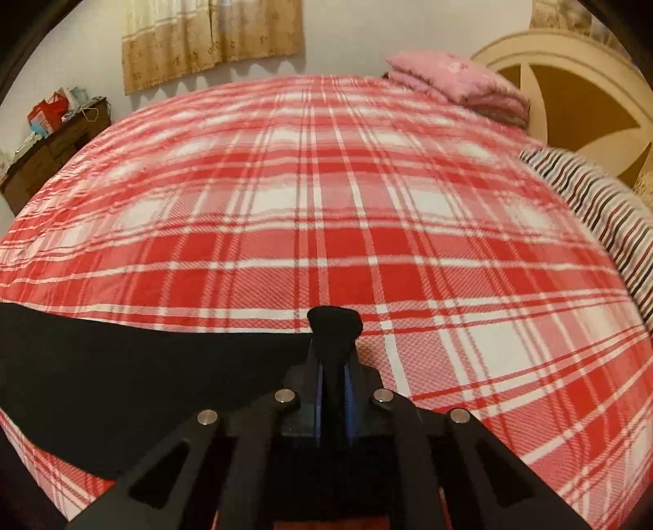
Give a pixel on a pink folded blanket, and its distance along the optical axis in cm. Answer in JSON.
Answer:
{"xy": [457, 86], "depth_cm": 50.4}

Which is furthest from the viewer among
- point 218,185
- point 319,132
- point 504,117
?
point 504,117

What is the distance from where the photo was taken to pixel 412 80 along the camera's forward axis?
66.8cm

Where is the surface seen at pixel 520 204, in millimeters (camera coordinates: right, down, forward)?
(254, -101, 247)

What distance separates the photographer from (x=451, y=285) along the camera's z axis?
6.72 inches

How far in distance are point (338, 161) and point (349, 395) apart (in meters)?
0.27

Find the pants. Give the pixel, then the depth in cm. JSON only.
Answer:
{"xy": [143, 379], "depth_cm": 11.7}

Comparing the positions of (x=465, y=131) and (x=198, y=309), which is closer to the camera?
(x=198, y=309)

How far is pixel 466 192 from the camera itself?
0.817 feet

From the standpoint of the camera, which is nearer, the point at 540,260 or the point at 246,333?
the point at 246,333

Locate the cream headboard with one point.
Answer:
(571, 90)

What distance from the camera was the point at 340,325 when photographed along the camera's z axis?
0.12 m

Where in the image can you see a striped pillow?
(592,204)

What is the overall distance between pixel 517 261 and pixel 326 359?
0.670 feet

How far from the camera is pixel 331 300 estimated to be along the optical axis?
16.3cm

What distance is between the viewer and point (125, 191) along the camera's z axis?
256mm

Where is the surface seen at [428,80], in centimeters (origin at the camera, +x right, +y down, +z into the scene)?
(34.3, -68.1, 59.3)

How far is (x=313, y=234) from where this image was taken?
0.651 feet

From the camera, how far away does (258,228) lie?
0.663ft

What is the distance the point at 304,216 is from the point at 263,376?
13.7cm

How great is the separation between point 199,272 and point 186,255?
26 mm
